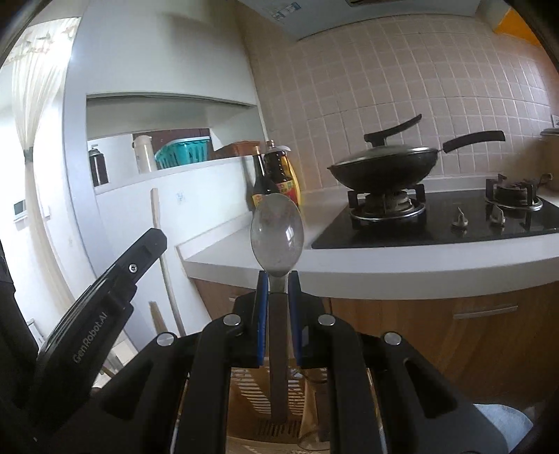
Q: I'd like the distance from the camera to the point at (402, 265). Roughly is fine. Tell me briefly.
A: 28 centimeters.
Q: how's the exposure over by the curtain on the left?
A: It's very bright there, close to washed out.
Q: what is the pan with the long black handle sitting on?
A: It's sitting on the left burner of the gas hob.
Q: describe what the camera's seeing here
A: A black gripper is in front of a utensil with a rounded metal head and a dark handle standing in a wooden holder, in a kitchen with a hob, a pan and a tiled wall behind.
